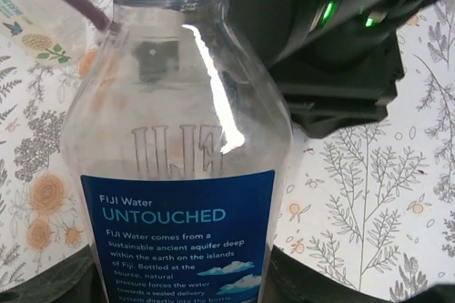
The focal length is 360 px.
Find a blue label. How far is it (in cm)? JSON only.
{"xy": [182, 244], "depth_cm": 7.8}
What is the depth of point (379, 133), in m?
0.305
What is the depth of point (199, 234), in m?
0.077
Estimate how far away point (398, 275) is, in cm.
28.2
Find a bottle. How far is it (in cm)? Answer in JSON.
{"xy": [176, 142], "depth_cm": 7.0}
